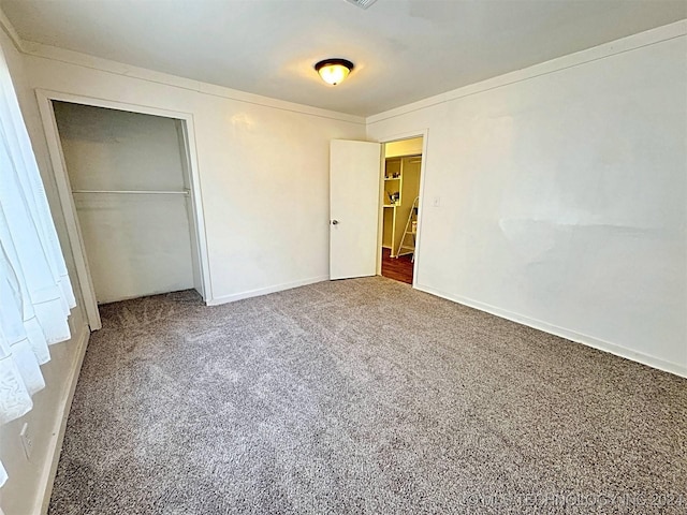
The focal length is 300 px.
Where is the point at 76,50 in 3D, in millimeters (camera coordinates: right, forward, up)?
(-2098, 2330, 1626)

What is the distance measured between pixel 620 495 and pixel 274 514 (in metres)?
1.50

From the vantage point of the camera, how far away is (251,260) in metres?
3.60

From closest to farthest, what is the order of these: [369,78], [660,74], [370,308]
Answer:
1. [660,74]
2. [369,78]
3. [370,308]

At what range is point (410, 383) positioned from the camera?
203 centimetres

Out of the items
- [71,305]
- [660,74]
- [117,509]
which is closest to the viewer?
[117,509]

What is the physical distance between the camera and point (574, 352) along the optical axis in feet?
7.89

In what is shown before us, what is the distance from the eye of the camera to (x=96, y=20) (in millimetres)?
1903

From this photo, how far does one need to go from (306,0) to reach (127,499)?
262 cm

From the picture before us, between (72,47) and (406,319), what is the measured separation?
361cm

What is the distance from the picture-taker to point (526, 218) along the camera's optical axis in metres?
2.78

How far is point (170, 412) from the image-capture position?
1.76 m

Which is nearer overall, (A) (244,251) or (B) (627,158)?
(B) (627,158)

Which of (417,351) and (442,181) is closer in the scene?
(417,351)

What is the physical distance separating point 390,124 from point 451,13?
2.21m

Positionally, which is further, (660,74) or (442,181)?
(442,181)

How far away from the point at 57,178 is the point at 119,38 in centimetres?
125

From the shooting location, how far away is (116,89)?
2.56 metres

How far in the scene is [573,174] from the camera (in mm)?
2443

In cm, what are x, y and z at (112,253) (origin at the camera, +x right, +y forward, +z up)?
(-265, 339, 4)

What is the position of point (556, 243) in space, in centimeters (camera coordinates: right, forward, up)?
(188, 261, 13)

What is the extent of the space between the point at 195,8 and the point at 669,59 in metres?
3.05

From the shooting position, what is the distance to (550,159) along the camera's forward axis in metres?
2.56
